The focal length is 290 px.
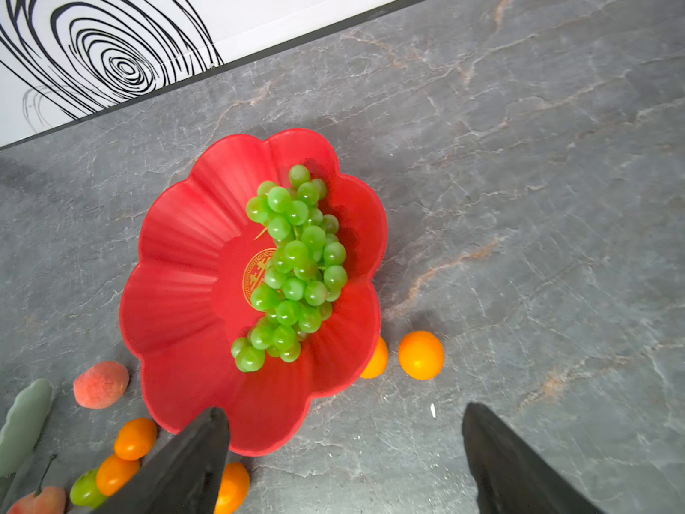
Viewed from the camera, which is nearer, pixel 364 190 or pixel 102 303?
pixel 364 190

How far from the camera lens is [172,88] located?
1.376 ft

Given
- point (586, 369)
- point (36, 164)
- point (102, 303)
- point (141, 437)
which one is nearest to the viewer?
point (586, 369)

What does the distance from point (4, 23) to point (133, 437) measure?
1.684 ft

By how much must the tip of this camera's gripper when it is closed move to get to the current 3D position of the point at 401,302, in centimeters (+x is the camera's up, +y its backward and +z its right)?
(1.3, -15.3, 5.1)

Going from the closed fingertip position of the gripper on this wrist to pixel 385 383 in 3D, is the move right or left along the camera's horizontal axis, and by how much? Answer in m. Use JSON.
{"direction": "right", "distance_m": 0.035}

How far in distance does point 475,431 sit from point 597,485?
0.18 meters

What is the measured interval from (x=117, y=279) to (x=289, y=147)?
27.2 centimetres

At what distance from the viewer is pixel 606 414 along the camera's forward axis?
190mm

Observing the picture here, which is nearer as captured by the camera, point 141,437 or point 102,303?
point 141,437

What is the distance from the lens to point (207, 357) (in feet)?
0.91

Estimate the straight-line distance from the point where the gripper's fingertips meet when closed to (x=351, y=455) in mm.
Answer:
168

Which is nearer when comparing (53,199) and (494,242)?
(494,242)

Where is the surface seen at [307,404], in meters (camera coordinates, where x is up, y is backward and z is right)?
(-0.095, -0.200, -0.024)

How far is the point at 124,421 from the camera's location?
0.997 feet

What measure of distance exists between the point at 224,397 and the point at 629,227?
340 millimetres

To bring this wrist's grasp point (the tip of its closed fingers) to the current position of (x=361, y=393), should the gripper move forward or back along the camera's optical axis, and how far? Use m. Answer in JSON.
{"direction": "forward", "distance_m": 0.145}

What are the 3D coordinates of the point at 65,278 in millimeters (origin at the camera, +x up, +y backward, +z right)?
(-26, -384, -367)

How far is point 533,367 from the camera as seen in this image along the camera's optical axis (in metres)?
0.21

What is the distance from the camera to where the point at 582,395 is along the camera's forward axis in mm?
196

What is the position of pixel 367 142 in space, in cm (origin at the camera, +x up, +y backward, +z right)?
(11.0, -29.4, 2.5)

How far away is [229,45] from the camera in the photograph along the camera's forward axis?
1.315 feet

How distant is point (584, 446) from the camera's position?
18.9 centimetres

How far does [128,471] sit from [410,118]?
1.352ft

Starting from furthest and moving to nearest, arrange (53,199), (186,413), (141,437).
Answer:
(53,199), (141,437), (186,413)

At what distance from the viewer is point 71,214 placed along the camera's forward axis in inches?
16.21

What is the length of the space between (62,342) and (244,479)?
30.0 centimetres
